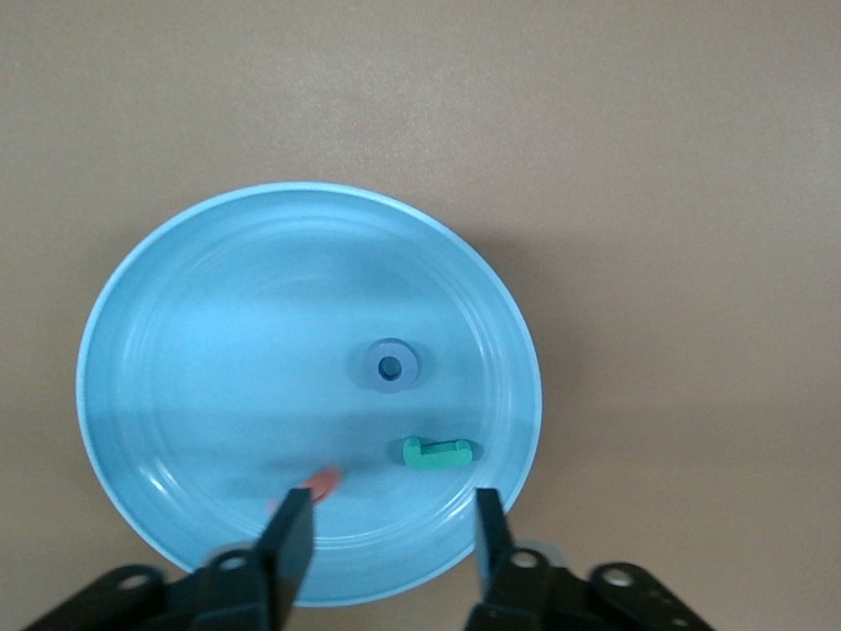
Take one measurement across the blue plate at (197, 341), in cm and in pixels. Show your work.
Actual size ≈ 19.4 cm
Edge pixels: (88, 320), (533, 462)
Size in pixels = √((533 − 88)² + (462 − 320)²) = 467 px
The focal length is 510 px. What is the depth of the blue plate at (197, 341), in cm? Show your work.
Distance = focal length × actual size / size in pixels = 510 × 19.4 / 467 = 21.2 cm
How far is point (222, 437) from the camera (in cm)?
23.8
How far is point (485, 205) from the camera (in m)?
0.226
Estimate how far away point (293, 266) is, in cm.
22.1
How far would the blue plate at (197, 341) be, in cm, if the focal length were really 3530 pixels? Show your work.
Distance = focal length × actual size / size in pixels = 3530 × 19.4 / 467 = 146.6 cm
